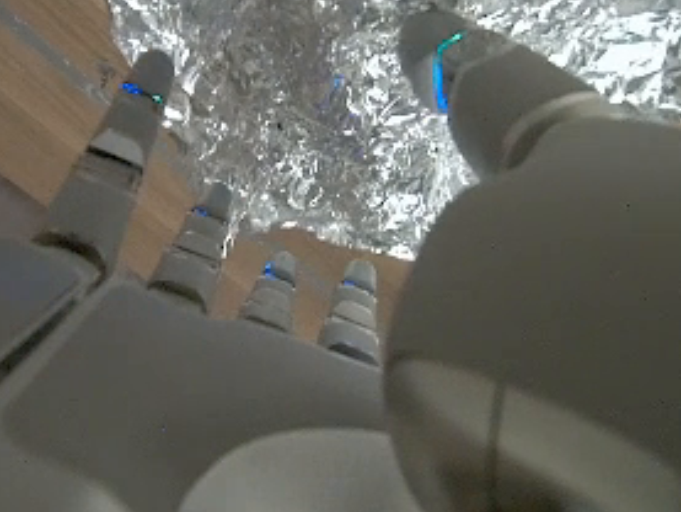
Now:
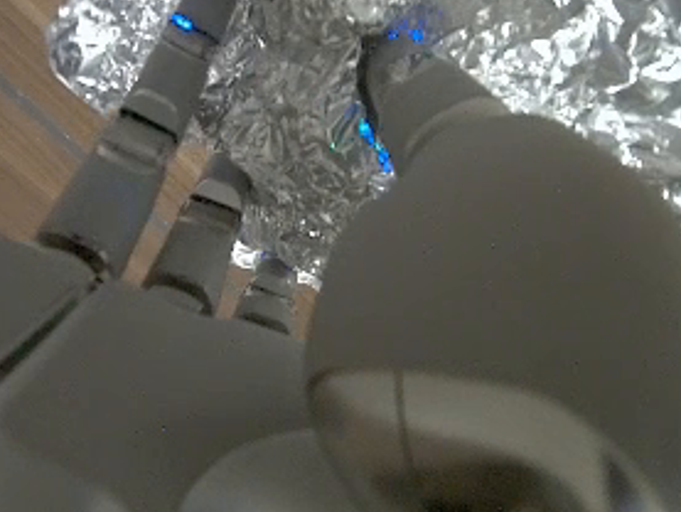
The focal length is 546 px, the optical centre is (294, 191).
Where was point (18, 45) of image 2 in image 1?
out of view
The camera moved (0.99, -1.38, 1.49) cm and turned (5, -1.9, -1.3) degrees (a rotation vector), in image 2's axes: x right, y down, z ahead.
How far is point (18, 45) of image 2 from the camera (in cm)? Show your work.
Match in image 1: out of view, so can't triangulate
Depth by eye ≈ 26.9 cm
